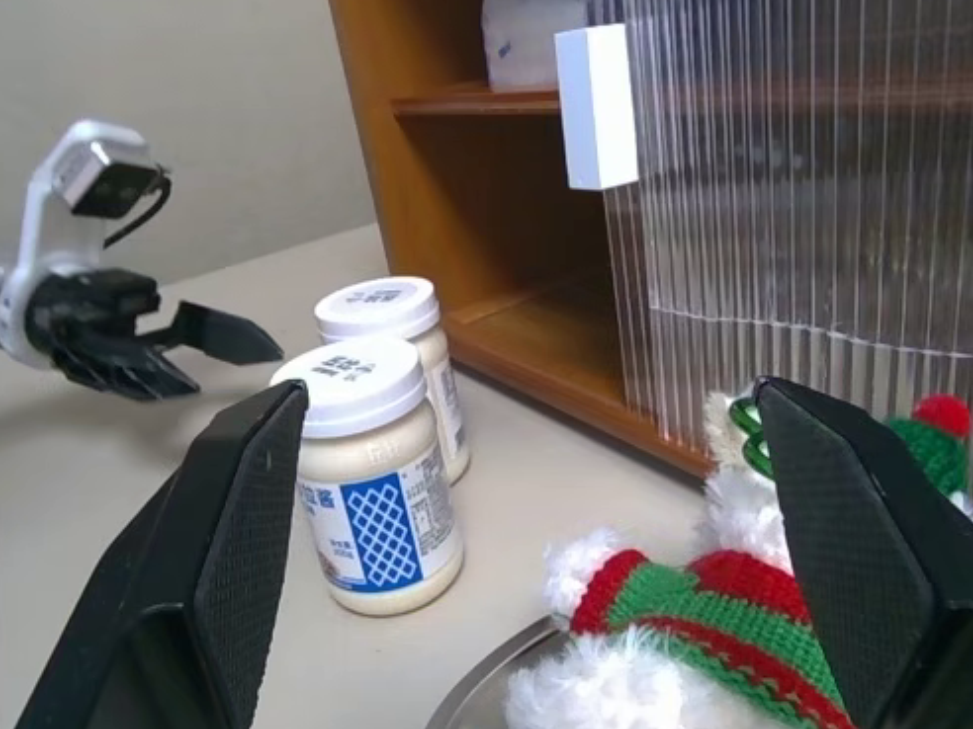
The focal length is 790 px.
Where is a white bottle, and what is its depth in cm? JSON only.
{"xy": [374, 498], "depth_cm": 28.1}
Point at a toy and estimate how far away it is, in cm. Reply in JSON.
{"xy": [705, 647], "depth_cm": 17.1}
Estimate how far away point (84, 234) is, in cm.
41.5
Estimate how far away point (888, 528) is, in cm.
7.4
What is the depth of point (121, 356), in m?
0.38
